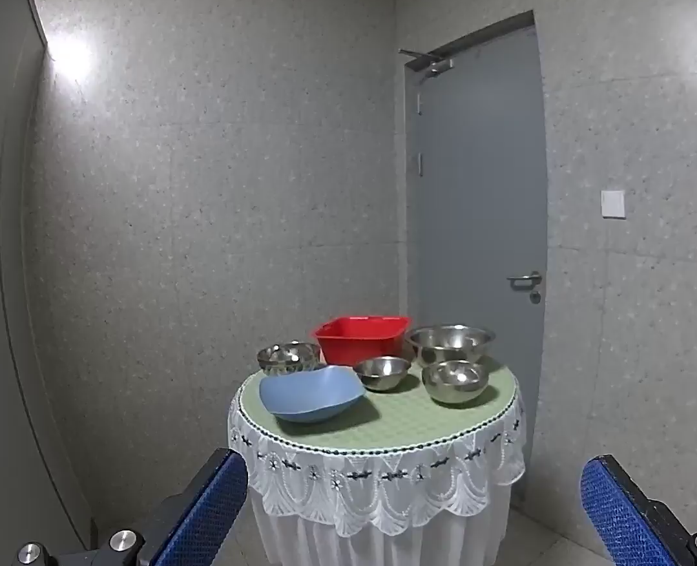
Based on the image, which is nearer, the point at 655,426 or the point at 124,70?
the point at 655,426

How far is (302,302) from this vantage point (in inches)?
76.11

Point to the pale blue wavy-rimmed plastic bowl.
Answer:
(311, 395)

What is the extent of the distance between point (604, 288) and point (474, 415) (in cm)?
89.7

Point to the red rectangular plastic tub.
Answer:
(362, 337)

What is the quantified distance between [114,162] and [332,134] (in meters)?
1.078

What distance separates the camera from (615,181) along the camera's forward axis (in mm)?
1180

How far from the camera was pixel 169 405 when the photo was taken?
171.6 centimetres

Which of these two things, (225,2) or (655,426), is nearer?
(655,426)

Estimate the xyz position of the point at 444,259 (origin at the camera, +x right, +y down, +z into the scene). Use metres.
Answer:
(0.545, -0.139, 2.255)

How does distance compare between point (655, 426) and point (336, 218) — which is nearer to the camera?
point (655, 426)

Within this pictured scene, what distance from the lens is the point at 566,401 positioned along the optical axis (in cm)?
145.4

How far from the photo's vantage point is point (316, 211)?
1.941 meters

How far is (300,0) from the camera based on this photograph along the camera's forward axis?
72.65 inches

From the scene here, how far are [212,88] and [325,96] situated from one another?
579 mm

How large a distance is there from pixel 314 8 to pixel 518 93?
1219mm

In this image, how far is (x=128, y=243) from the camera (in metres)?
1.631

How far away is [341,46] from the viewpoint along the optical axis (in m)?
1.971

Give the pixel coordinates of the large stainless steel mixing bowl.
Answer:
(451, 342)

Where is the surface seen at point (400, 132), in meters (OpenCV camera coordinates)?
(0.268, -0.837, 2.115)
